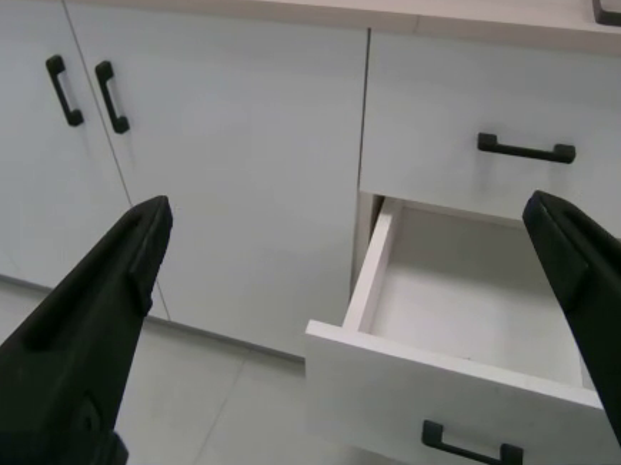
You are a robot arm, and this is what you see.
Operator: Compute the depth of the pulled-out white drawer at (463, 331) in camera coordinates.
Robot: 66 cm
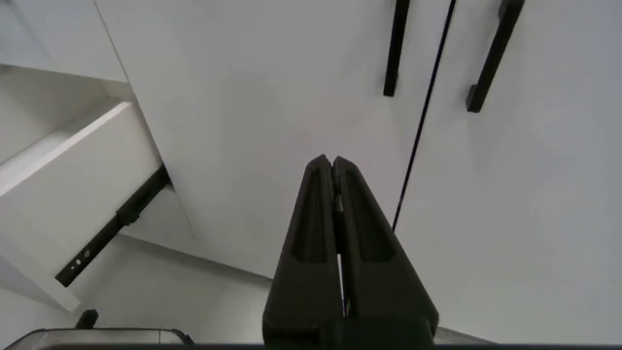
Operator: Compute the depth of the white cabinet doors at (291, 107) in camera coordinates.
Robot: 38 cm
